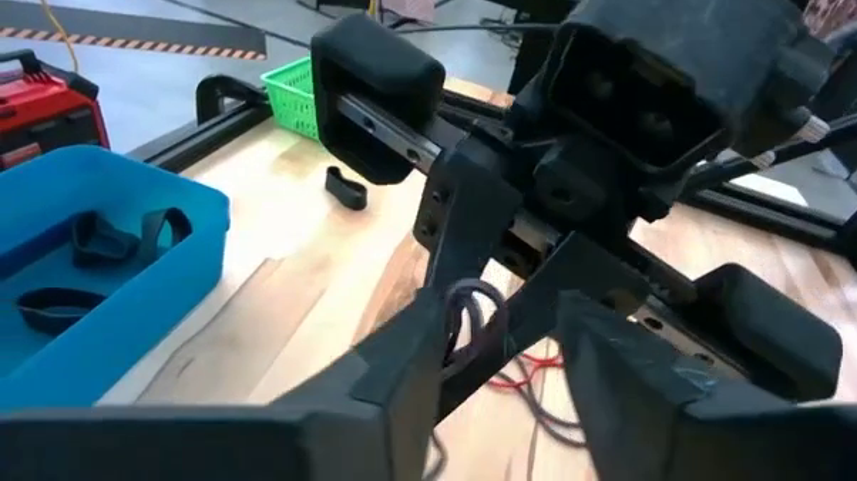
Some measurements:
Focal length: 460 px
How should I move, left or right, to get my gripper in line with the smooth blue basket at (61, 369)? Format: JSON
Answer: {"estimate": "left"}
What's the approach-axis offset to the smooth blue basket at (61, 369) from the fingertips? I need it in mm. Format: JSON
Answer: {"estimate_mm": 83}
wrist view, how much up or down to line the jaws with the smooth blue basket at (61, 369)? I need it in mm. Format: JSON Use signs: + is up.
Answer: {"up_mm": -81}
